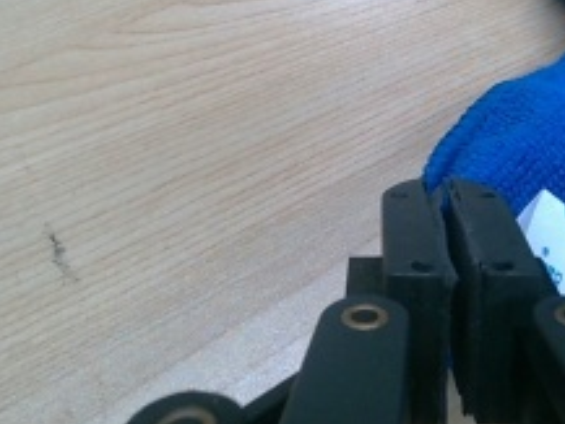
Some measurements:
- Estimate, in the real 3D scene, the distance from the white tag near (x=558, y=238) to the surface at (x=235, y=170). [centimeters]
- I'd say 8.6 cm.
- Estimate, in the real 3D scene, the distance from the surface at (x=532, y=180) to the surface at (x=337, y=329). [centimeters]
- I'd say 7.4 cm.
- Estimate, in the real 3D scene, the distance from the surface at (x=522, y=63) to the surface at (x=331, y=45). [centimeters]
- I'd say 5.9 cm.
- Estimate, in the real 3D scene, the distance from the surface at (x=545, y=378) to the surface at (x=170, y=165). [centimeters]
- I'd say 11.8 cm.
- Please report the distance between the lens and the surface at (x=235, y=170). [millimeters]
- I'd say 156 mm.
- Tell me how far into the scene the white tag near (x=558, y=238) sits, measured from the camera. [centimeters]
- That's 10.4 cm.
